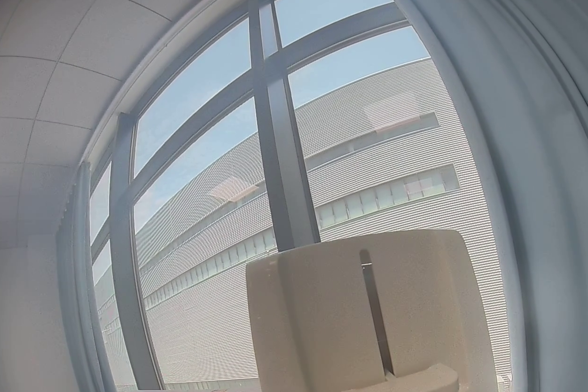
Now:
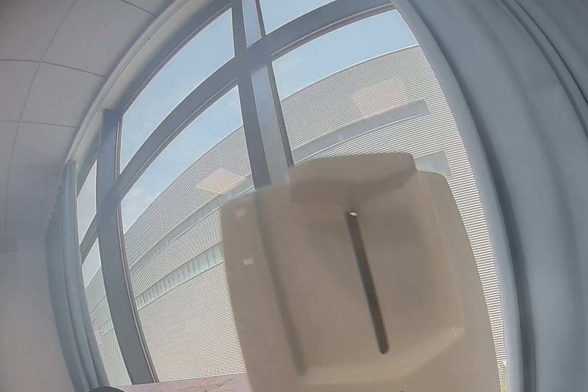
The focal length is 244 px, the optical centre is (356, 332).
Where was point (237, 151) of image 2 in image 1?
[249, 158]
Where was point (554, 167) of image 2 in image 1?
[566, 189]
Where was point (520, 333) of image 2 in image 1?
[526, 351]
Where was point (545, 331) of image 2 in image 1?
[551, 350]
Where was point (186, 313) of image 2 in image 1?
[194, 317]
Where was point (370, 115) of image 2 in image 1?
[382, 128]
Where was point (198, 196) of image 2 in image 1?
[208, 202]
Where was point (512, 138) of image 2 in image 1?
[524, 158]
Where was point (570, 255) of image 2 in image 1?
[577, 277]
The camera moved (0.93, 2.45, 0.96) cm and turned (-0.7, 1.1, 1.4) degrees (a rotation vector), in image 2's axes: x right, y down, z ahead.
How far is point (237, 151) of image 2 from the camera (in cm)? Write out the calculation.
Match in image 1: (249, 158)
Lens distortion: too large to triangulate
Depth ≈ 72.1 cm
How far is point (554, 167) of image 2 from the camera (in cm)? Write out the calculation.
Match in image 1: (566, 189)
Lens distortion: too large to triangulate
Depth ≈ 29.7 cm
